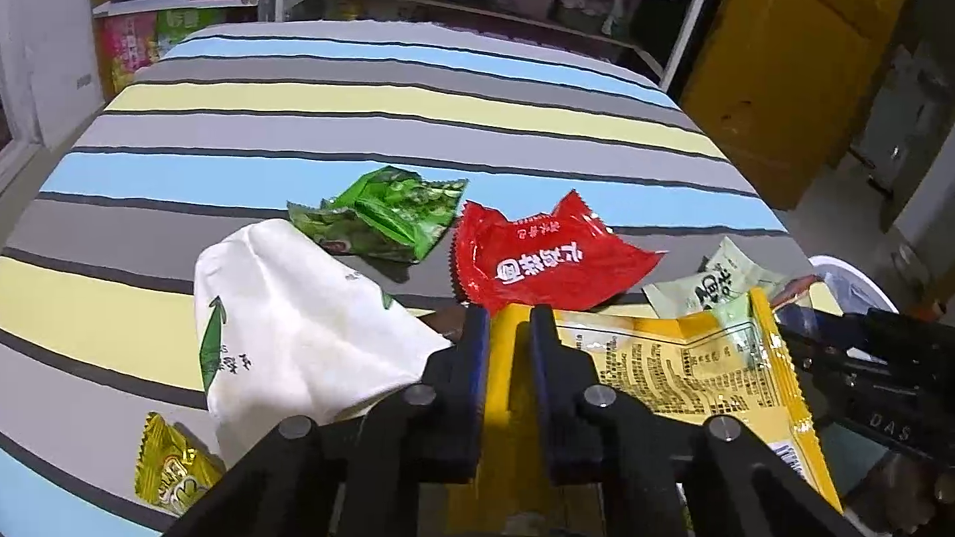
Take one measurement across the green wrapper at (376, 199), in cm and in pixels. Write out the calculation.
True size ≈ 3.9 cm
Opposite edges: (370, 255), (380, 168)
Size in pixels = √((380 - 370)² + (255 - 168)²) = 88 px
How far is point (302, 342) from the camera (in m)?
0.12
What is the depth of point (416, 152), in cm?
25.2
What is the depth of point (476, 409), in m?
0.08
